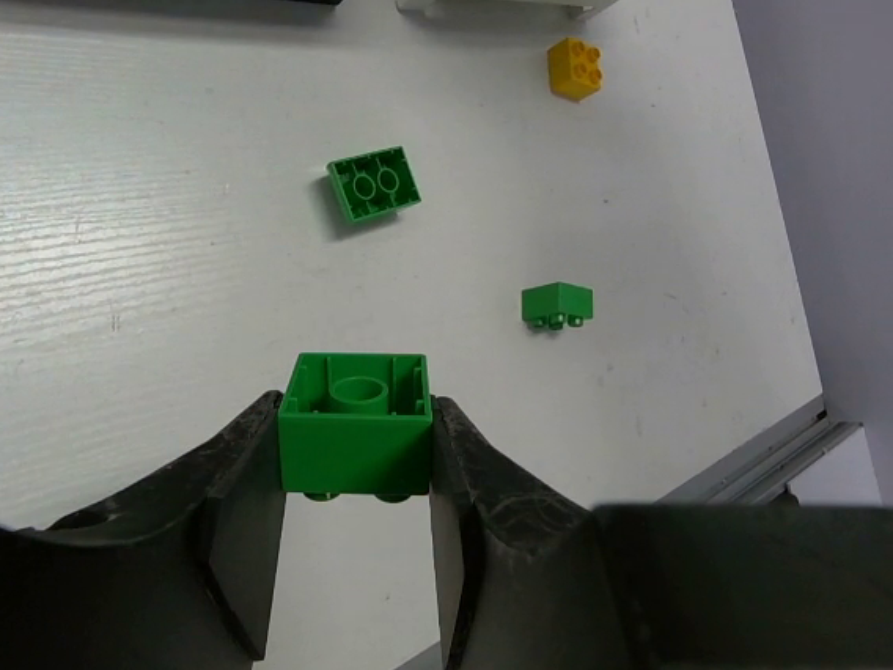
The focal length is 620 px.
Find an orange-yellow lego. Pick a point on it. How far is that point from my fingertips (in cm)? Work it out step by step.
Where the fingertips would meet: pixel (359, 409), depth ≈ 14.9 cm
Orange-yellow lego: pixel (576, 74), depth ≈ 42.7 cm
Ahead = object depth - fingertip depth = 42.7 - 14.9 = 27.8 cm
Right of the fingertips ≈ 14.1 cm
Down from the fingertips ≈ -20.1 cm
Straight-line distance = sqrt(ahead^2 + right^2 + down^2) = sqrt(27.8^2 + 14.1^2 + (-20.1)^2) = 37.1 cm
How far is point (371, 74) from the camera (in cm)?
35.2
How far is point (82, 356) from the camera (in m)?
0.254
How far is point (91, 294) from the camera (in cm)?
25.8
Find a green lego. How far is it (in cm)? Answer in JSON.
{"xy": [356, 411], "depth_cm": 13.6}
